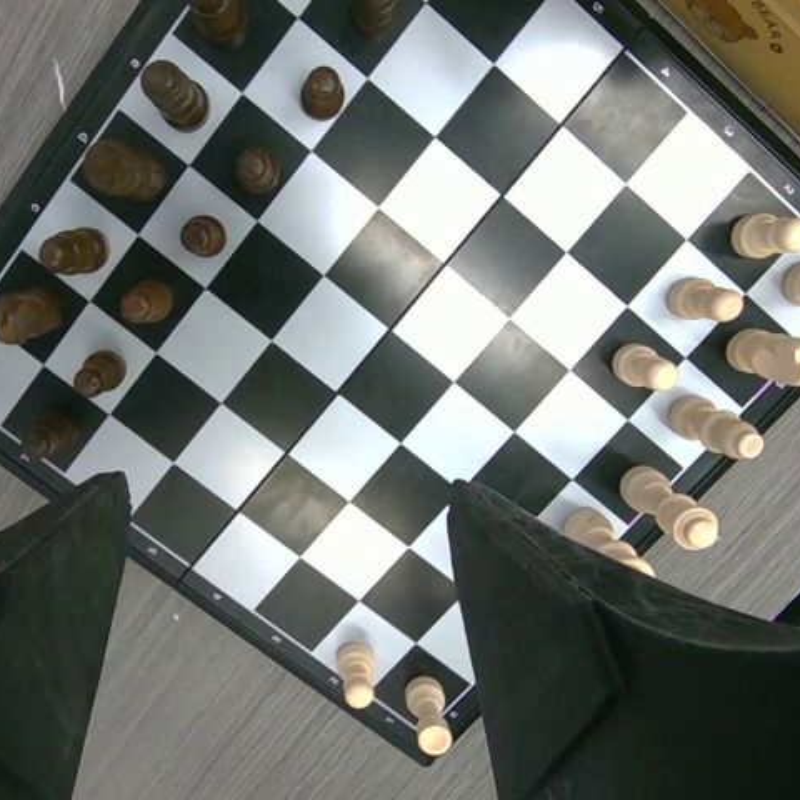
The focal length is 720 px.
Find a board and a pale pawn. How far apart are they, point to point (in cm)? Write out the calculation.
Board: at (535, 167), depth ~ 26.0 cm
Pale pawn: at (697, 424), depth ~ 26.7 cm
Difference in the image plane ~ 11.2 cm
Depth difference = 26.7 - 26.0 = 0.7 cm
Total distance = sqrt(difference in the image plane**2 + depth difference**2) = sqrt(11.2**2 + 0.7**2) = 11.2 cm
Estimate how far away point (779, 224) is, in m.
0.244
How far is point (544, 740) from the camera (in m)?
0.092
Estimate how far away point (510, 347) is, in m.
0.275
